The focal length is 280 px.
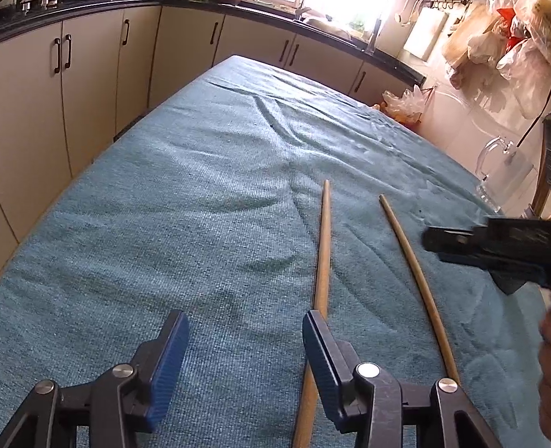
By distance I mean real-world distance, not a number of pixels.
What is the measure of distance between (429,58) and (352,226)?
1555 millimetres

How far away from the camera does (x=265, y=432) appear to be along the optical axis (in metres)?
0.096

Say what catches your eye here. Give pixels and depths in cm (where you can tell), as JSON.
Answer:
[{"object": "thicker stick", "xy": [318, 278], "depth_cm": 16.8}, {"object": "blue cloth", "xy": [203, 196], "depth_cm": 18.1}, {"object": "clear glass jug", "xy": [507, 169]}, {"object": "thinner stick", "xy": [419, 281], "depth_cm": 20.5}]

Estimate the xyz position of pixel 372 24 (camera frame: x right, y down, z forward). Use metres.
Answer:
(0.699, -1.362, 1.461)

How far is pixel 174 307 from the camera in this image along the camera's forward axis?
12.3cm

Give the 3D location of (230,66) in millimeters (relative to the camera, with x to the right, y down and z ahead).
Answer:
(-69, -271, 418)

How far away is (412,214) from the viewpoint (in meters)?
0.281

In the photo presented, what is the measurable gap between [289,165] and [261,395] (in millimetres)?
190

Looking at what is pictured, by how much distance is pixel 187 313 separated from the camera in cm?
12.3

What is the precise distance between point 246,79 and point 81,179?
317 millimetres

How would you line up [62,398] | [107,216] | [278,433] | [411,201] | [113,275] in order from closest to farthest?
[62,398] → [278,433] → [113,275] → [107,216] → [411,201]

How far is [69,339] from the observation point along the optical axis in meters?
0.090

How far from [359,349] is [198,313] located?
0.094 metres

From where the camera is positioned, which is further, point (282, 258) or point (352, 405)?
point (282, 258)

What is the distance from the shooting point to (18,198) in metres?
0.626

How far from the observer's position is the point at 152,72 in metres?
1.323

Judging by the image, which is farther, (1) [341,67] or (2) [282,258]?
(1) [341,67]

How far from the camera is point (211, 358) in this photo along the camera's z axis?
113mm
